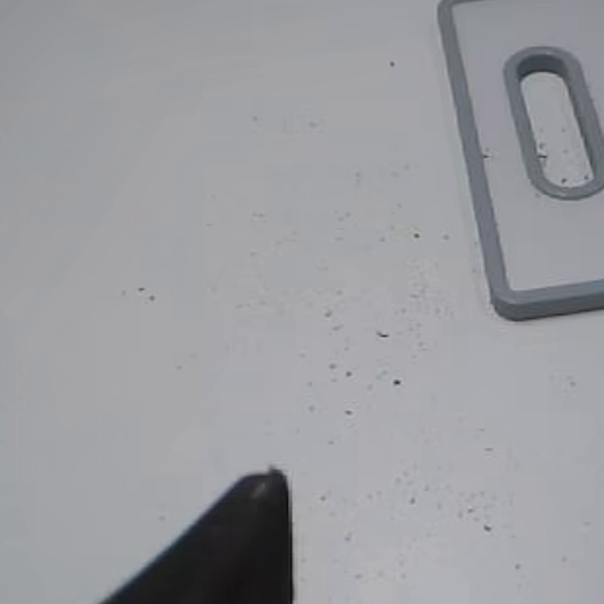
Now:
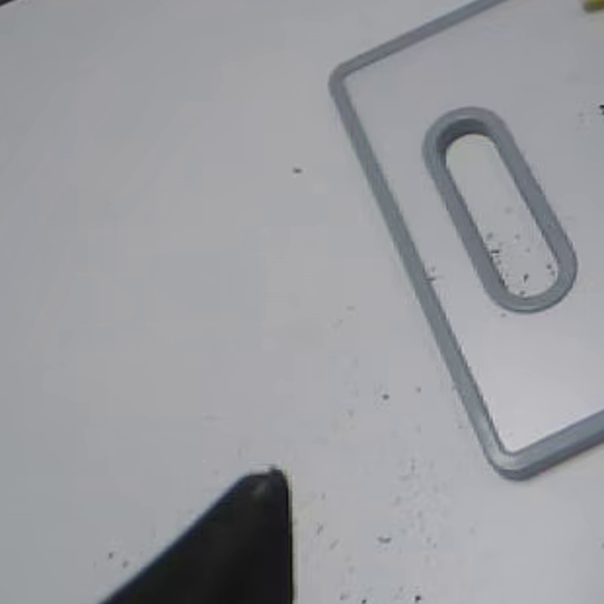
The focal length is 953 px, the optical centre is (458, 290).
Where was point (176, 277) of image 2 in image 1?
[262, 111]
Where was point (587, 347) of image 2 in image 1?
[603, 235]
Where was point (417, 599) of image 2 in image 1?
[397, 382]
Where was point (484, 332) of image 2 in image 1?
[517, 204]
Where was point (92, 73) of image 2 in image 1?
out of view
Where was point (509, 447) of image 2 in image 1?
[513, 287]
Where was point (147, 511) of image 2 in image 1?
[179, 270]
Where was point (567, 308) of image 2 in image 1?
[595, 203]
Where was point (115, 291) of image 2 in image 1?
[207, 109]
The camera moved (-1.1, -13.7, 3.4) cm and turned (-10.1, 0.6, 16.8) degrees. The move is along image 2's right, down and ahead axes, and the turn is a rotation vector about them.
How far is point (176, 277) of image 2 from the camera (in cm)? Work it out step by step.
Same point in image 1: (262, 111)
Lens distortion: small
Without the rotation = (262, 111) rotated by (10.1, -0.6, -16.8) degrees = (172, 2)
Disparity in y = 2 - 277 = -275 px
Pixels from centre = 2 - 290 = -288 px
Depth = (focal length * move down - pixels from centre * move ahead) / disparity = (953 * (-13.7) - (-288) * 3.4) / (-275) = (-13056.1 - (-979.2)) / (-275) = -12076.9 / (-275) = 43.9 cm
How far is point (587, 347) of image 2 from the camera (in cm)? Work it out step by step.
Same point in image 1: (603, 235)
Lens distortion: small
Without the rotation = (603, 235) rotated by (10.1, -0.6, -16.8) degrees = (549, 26)
Disparity in y = 26 - 347 = -321 px
Pixels from centre = 26 - 290 = -264 px
Depth = (focal length * move down - pixels from centre * move ahead) / disparity = (953 * (-13.7) - (-264) * 3.4) / (-321) = (-13056.1 - (-897.6)) / (-321) = -12158.5 / (-321) = 37.9 cm
